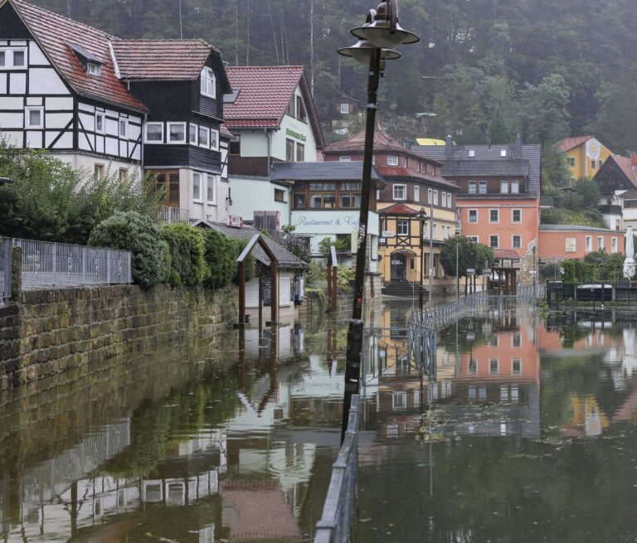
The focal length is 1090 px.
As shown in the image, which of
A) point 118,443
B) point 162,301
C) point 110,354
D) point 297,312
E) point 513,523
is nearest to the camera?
point 513,523

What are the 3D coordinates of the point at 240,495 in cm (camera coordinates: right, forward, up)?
(-73, 1019, -210)

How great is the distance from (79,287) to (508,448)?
11.5 meters

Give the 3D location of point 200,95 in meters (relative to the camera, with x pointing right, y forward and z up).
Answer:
(-5.12, 47.16, 7.62)

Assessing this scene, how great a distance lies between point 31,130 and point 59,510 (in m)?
34.5

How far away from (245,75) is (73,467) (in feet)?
176

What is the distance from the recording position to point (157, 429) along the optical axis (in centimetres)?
1423

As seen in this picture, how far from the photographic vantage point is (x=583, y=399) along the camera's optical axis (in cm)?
1708

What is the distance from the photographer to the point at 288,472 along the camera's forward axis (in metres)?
11.2

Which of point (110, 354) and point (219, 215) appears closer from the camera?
point (110, 354)

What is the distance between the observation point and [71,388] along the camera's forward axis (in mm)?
18453

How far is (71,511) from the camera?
9562 mm

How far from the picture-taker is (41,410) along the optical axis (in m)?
15.6

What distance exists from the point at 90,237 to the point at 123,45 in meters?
23.3

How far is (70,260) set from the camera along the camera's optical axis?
21.8m

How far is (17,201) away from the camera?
30.0 metres

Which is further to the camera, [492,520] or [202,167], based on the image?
[202,167]

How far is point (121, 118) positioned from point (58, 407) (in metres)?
30.3

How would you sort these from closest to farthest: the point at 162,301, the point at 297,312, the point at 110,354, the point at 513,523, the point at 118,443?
1. the point at 513,523
2. the point at 118,443
3. the point at 110,354
4. the point at 162,301
5. the point at 297,312

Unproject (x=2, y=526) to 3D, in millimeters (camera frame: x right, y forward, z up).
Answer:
(-2596, 8953, -2101)

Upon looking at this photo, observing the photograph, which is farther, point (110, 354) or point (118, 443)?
point (110, 354)

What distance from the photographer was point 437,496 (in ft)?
32.6

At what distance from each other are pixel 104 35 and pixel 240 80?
49.9 ft
